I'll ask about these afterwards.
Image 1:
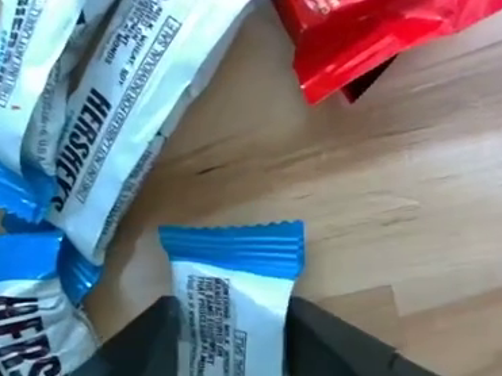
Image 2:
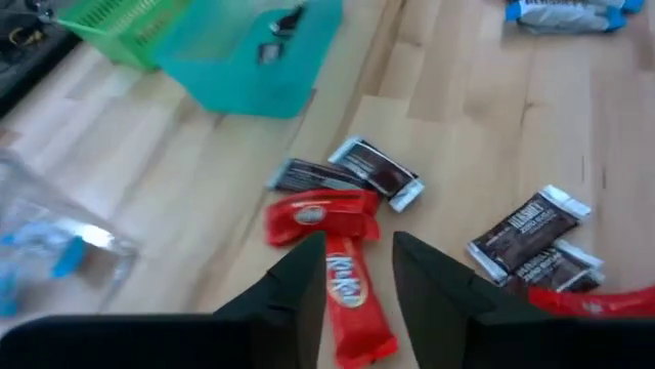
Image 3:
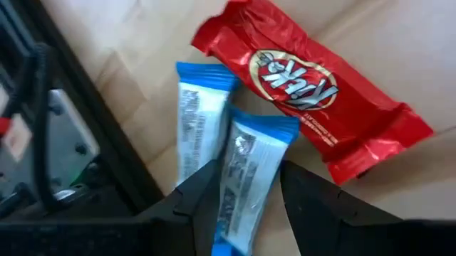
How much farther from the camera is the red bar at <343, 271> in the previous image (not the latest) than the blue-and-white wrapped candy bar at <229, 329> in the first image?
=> 11 centimetres.
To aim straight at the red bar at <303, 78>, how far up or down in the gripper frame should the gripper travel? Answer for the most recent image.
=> Up by 4 centimetres.
